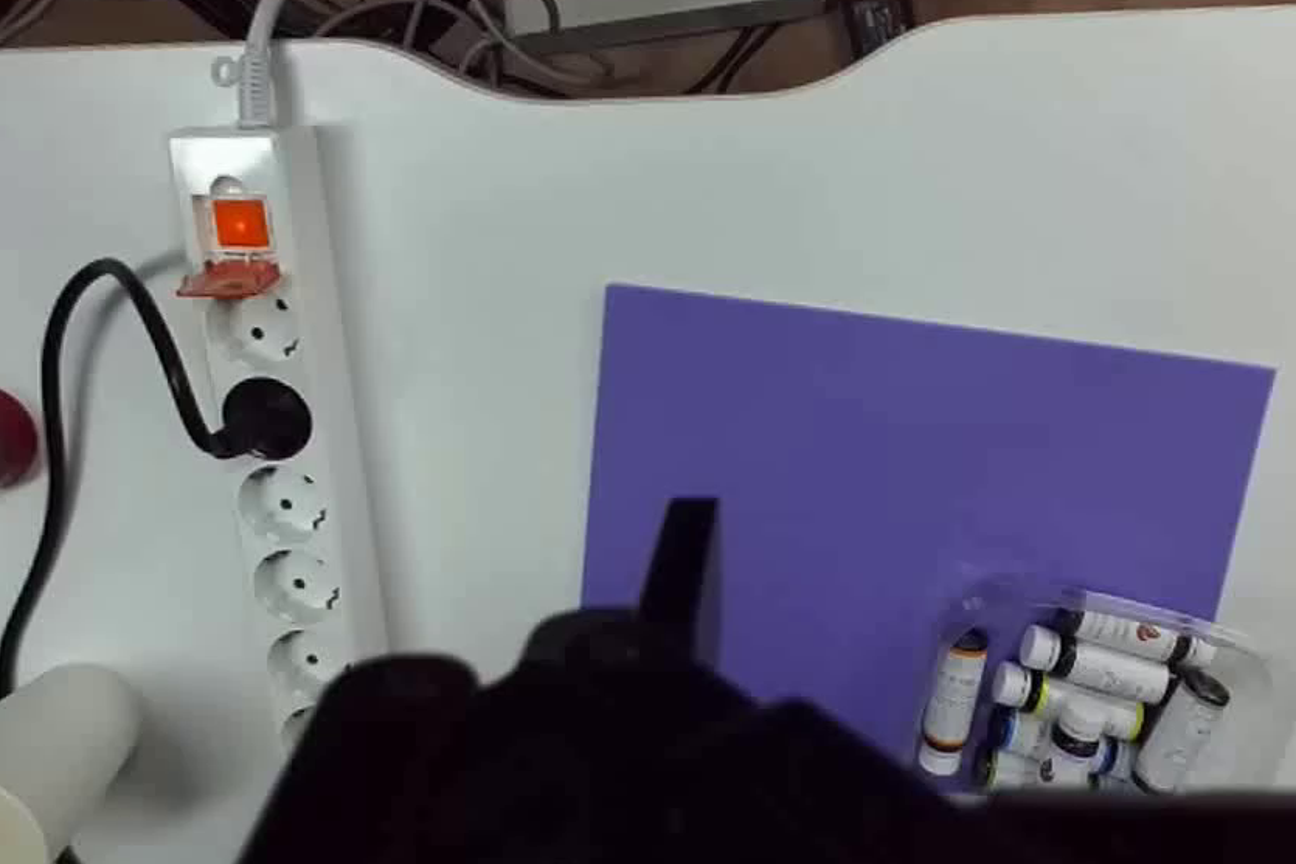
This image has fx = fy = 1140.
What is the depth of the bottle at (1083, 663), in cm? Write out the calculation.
Physical size: about 7.7 cm
Edge pixels: (1022, 644), (1167, 689)
Size in pixels = sqrt((1167 - 1022)^2 + (689 - 644)^2) = 152 px
Depth = focal length * physical size / size in pixels = 1140 * 7.7 / 152 = 57.8 cm
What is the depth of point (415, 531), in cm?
57.7
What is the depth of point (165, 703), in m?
0.607
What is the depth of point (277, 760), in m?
0.620
